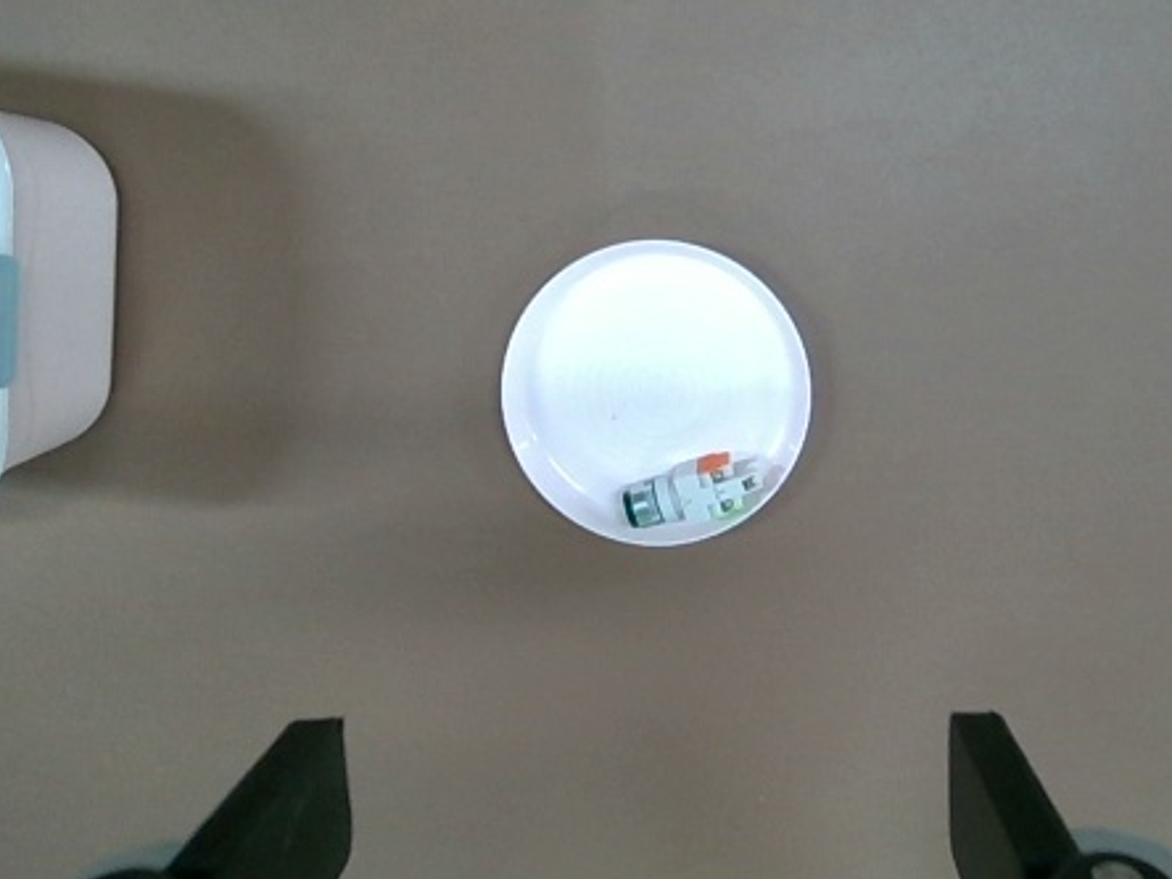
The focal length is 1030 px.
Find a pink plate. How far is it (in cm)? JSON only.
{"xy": [634, 341], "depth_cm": 61.7}
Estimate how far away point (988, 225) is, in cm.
60.9
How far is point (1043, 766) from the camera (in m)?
0.655
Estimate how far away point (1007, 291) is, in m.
0.614
